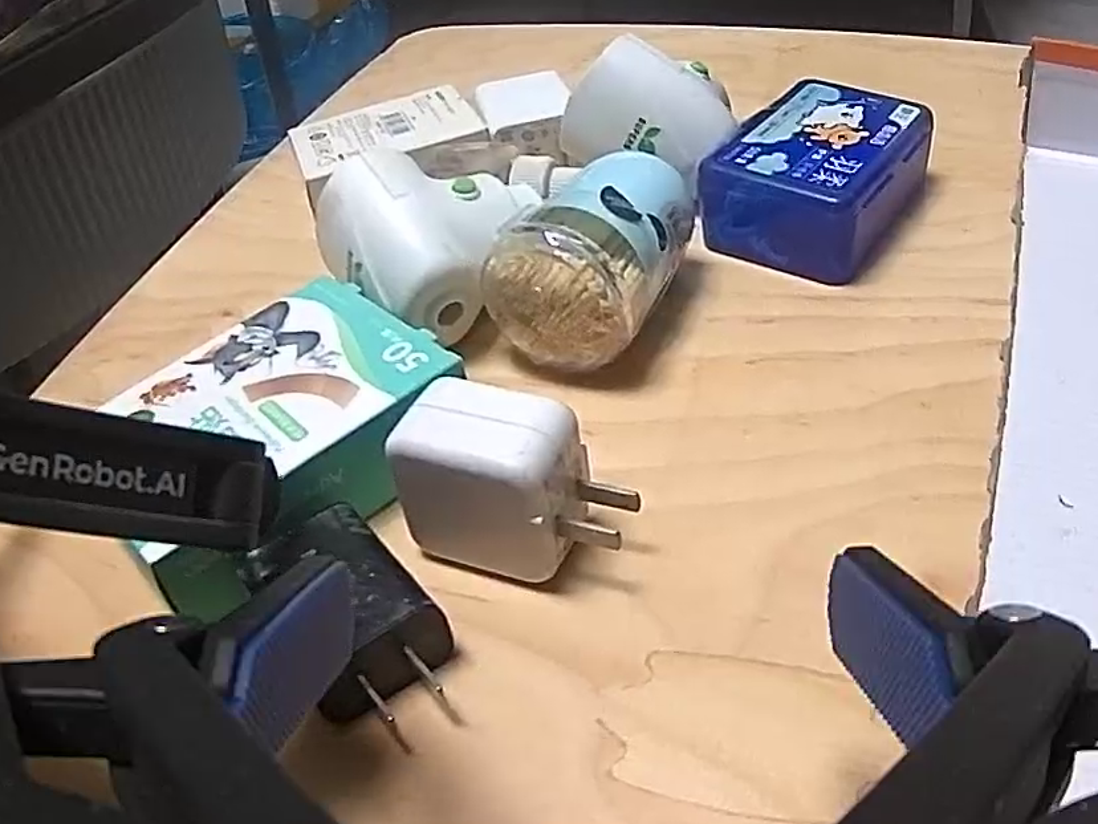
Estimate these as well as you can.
[request] To place the blue plastic case located at (808, 189) at the black plug, which direction across the image would it travel, left or right?
A) left
B) right
[reply] A
[request] To reach the blue plastic case located at (808, 189), which vertical direction in the picture must the white charger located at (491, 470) travel?
A) down
B) up
[reply] B
[request] The black plug remains still. In the picture, must the blue plastic case located at (808, 189) travel down or up to get to it?
A) down
B) up
[reply] A
